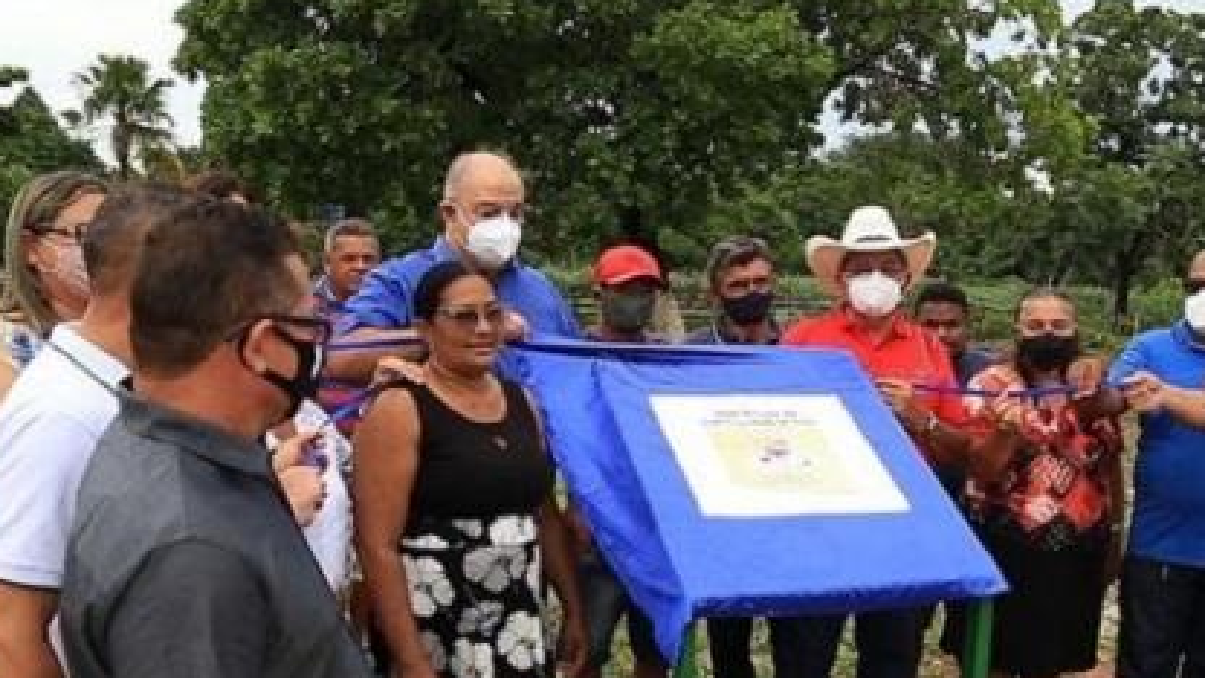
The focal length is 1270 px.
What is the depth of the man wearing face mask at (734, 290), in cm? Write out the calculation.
Edges: (736, 236), (736, 344)
True size ≈ 33.7 cm
Apparent size = 344 − 236 = 108 px
Depth = focal length × true size / apparent size = 1270 × 33.7 / 108 = 396.3 cm
